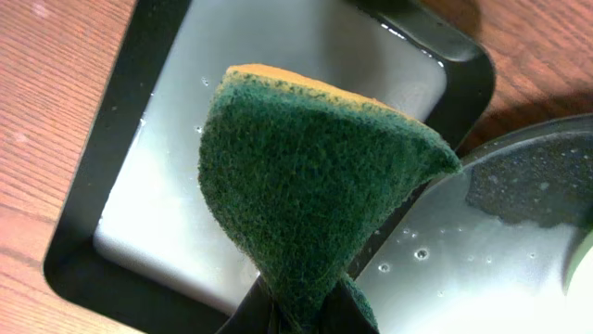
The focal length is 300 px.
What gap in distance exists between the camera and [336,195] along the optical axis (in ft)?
0.23

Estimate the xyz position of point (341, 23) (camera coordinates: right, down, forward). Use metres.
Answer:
(0.027, -0.090, 0.188)

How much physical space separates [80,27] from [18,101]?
7.1cm

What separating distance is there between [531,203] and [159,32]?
280 millimetres

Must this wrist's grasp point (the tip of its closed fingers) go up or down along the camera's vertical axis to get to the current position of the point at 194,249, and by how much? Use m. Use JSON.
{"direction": "down", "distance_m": 0.031}

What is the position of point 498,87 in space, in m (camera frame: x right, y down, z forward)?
(0.135, -0.054, 0.201)

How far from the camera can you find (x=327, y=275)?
0.07 meters

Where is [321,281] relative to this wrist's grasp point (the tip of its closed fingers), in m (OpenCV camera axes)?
(0.006, -0.006, -0.022)

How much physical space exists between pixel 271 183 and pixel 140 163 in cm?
18.2

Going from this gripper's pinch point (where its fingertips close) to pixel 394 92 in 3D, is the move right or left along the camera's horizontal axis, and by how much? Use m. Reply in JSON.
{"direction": "right", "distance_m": 0.065}

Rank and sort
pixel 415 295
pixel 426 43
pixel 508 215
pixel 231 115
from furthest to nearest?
pixel 415 295 → pixel 508 215 → pixel 426 43 → pixel 231 115

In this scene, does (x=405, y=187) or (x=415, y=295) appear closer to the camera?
(x=405, y=187)

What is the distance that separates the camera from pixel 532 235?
23.1cm

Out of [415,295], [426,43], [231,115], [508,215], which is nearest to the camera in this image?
[231,115]

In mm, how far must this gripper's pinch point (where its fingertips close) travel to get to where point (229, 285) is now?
175

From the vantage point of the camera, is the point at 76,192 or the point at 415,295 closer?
the point at 76,192

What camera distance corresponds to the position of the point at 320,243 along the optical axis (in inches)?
2.81

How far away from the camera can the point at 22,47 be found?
194 millimetres

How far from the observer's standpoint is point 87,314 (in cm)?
26.2

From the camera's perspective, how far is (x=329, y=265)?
7.2cm

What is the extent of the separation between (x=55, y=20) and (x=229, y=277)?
0.22m

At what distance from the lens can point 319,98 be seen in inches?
2.72

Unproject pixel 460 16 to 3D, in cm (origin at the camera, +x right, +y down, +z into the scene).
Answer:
(10.2, -9.5, 18.8)

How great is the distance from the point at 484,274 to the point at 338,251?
0.23 m

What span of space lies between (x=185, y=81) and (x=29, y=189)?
0.15 m

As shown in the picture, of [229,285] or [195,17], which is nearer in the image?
[195,17]

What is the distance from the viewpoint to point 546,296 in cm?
24.9
